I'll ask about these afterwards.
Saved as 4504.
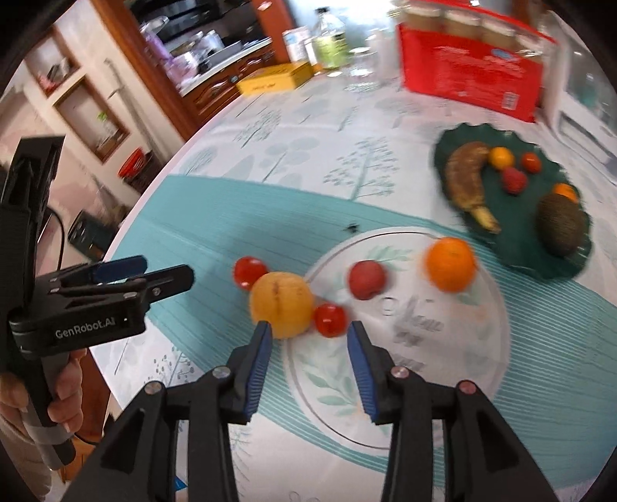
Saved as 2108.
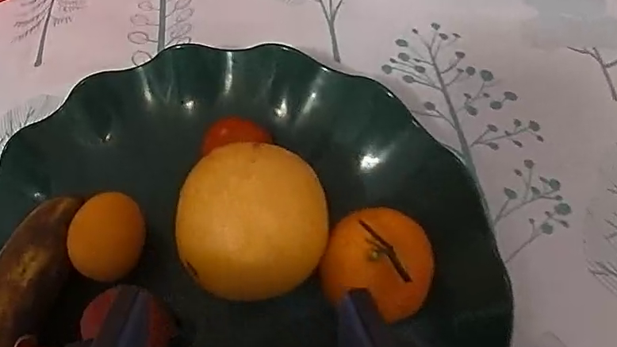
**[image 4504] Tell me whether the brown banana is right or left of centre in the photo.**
right

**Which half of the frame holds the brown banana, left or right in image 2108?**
left

